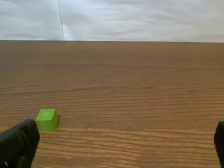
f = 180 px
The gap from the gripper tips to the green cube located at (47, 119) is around 23.8 cm.
